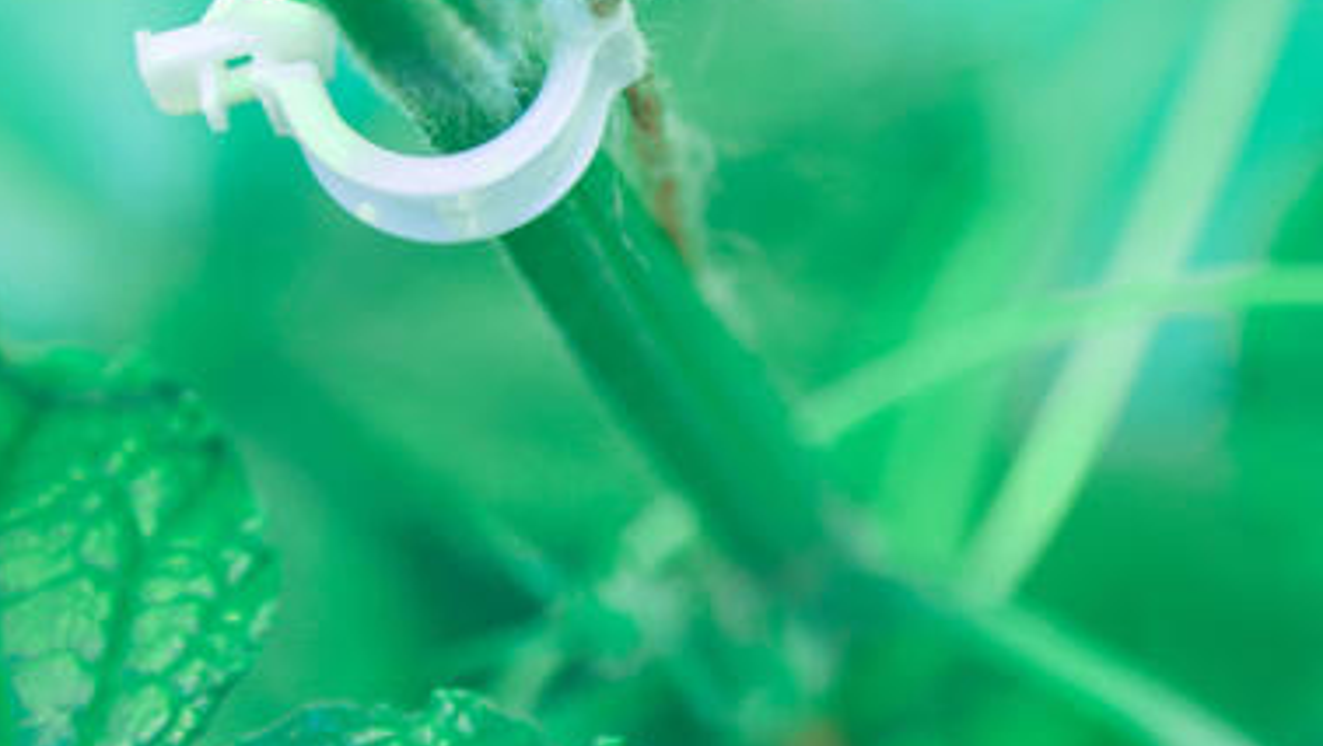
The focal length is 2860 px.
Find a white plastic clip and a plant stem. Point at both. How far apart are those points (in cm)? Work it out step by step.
White plastic clip: at (369, 169), depth ≈ 19.7 cm
Plant stem: at (474, 99), depth ≈ 19.9 cm
Gap across the image ≈ 0.8 cm
Depth gap = 19.9 - 19.7 = 0.2 cm
Distance = sqrt(gap across the image^2 + depth gap^2) = sqrt(0.8^2 + 0.2^2) = 0.8 cm
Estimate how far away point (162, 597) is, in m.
0.21
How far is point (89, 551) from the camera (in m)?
0.21
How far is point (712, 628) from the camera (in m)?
0.29
